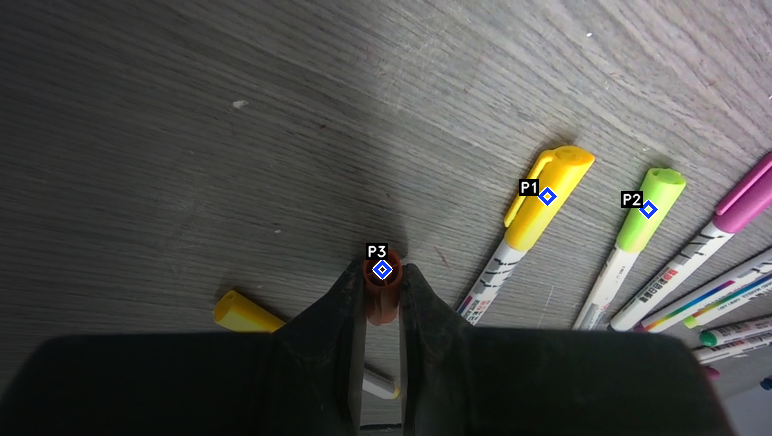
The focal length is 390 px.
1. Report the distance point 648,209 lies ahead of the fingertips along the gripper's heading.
0.6 in.
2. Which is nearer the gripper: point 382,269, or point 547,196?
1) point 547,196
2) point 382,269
2)
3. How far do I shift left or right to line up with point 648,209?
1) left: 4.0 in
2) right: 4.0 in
2)
